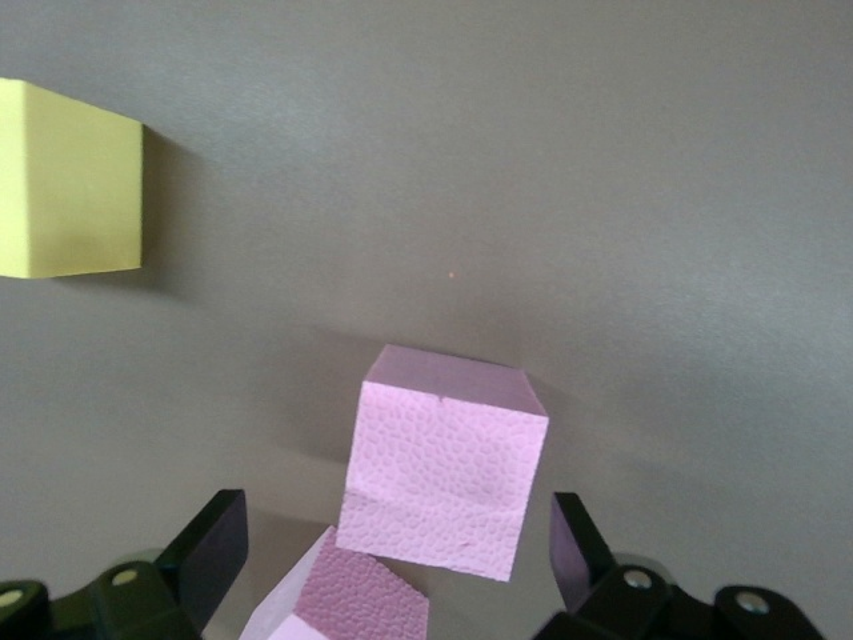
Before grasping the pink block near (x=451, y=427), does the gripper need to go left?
No.

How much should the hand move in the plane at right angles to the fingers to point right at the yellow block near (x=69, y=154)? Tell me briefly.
117 mm left and 121 mm up, then it's aligned.

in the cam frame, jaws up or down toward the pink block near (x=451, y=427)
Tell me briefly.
The answer is up.

